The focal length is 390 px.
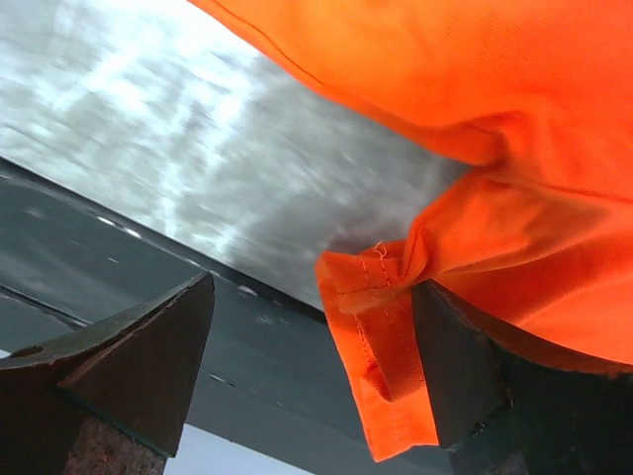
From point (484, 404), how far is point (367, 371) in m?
0.08

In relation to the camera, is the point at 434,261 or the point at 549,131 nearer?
the point at 549,131

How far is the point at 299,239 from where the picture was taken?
5.76 inches

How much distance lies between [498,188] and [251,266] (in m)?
0.10

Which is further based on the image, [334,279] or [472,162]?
[334,279]

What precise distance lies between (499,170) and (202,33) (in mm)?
97

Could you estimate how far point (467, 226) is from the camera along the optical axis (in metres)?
0.12

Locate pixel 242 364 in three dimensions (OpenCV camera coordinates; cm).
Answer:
(-4.0, 6.2, 18.8)

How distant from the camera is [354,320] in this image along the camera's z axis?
145 millimetres

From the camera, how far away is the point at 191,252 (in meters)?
0.16

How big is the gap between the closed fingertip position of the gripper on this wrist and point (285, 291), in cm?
1.7

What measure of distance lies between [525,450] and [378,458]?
0.12 metres

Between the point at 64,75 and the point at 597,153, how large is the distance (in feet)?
0.55

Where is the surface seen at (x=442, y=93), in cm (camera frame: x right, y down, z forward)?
(3.3, -4.0, 11.0)

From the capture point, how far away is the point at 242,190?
0.14 m

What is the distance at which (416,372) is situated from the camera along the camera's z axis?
147 mm

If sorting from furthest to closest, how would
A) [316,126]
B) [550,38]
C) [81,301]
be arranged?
[81,301], [316,126], [550,38]

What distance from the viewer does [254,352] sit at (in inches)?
7.17

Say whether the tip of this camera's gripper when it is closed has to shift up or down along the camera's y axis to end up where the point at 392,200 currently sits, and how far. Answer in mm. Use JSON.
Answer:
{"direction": "up", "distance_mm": 30}

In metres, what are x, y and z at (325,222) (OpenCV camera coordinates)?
(0.000, -0.005, 0.140)

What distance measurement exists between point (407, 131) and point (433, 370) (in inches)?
2.86

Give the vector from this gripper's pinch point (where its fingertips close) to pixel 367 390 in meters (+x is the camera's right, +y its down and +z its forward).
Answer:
(0.023, 0.045, 0.010)

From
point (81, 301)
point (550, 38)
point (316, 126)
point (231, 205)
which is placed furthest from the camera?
point (81, 301)

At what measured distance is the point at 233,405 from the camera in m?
0.21

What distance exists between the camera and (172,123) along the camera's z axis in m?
0.13

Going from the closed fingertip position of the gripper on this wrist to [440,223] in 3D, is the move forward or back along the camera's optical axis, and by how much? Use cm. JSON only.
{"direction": "back", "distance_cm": 2.2}

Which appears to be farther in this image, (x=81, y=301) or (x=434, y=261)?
(x=81, y=301)
